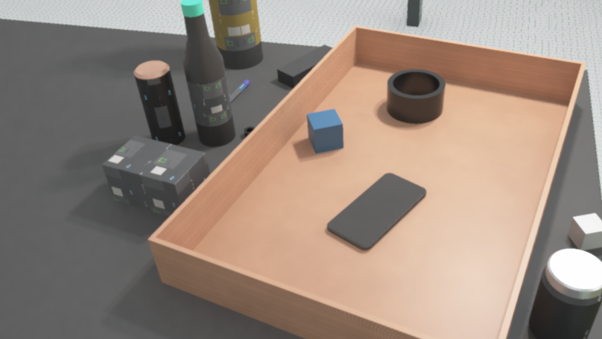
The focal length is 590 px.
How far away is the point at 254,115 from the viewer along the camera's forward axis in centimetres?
100.9

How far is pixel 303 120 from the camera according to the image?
971 mm

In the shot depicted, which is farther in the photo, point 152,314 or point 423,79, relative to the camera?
point 423,79

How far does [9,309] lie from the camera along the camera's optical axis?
0.712 metres

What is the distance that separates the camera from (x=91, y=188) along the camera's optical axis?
2.896ft

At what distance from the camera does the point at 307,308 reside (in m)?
0.611

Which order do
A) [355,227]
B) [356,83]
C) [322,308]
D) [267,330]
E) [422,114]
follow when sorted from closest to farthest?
[322,308] < [267,330] < [355,227] < [422,114] < [356,83]

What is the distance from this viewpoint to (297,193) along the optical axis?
0.838 metres

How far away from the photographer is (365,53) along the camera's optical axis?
1.103 m

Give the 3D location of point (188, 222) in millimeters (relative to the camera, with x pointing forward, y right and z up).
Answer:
(739, -141, -67)

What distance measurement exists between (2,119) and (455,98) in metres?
0.797

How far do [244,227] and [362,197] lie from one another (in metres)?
0.166

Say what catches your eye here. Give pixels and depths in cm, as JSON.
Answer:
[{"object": "bottle", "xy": [206, 79], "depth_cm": 86.8}, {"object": "jar", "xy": [568, 299], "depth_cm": 56.4}, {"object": "cube", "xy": [325, 130], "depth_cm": 88.6}]

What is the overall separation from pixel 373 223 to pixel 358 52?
1.474 ft

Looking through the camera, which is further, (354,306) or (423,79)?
(423,79)

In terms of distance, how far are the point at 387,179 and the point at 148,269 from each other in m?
0.348

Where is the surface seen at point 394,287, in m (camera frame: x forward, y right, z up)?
(0.693, 0.111, -0.140)

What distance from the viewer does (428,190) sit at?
2.702ft
